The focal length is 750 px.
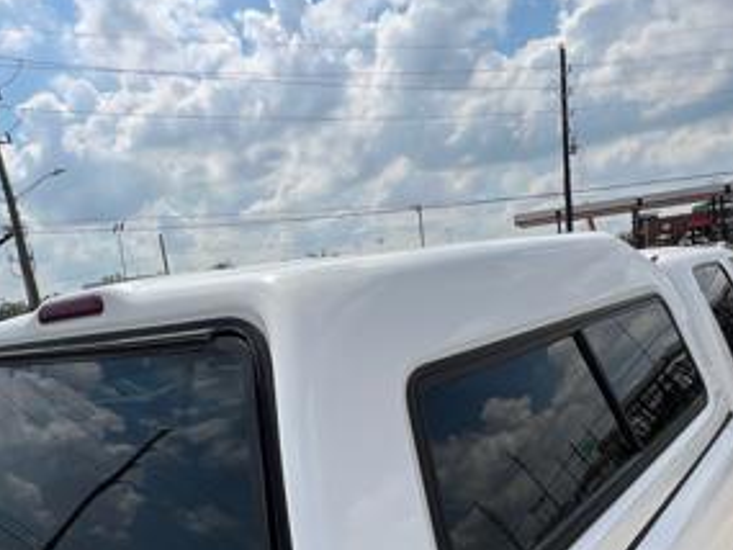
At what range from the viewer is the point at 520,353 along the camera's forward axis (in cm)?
157

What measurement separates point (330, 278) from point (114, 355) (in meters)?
0.52

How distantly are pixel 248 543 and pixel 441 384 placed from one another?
0.42 metres

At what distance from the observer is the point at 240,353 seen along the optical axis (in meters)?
1.17

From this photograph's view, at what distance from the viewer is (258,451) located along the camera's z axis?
106 centimetres

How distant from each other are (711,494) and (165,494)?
1.50 meters

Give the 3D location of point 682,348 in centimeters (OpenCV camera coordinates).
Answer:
(103, 26, 253)

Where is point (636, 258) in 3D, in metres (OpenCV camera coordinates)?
(0.86, -0.03, 2.51)

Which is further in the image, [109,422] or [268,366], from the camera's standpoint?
[109,422]

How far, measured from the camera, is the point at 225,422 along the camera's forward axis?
1173mm

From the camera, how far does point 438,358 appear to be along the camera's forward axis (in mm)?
1259

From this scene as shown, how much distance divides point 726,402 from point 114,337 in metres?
2.13

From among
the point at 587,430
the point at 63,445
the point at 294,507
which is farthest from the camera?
the point at 587,430

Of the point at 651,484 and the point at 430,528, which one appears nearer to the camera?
the point at 430,528

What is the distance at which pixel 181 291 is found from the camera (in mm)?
1282

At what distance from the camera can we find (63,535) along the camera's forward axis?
4.52 ft

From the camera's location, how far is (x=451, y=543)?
3.66 ft

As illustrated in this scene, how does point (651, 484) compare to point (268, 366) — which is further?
point (651, 484)

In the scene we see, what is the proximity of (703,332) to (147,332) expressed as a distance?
2.11m

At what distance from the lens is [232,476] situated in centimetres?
113

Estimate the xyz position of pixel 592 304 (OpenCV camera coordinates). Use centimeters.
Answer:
(57, 9, 198)

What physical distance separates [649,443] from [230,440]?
1.28m

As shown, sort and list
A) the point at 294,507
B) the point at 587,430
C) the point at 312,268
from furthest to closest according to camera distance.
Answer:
1. the point at 587,430
2. the point at 312,268
3. the point at 294,507
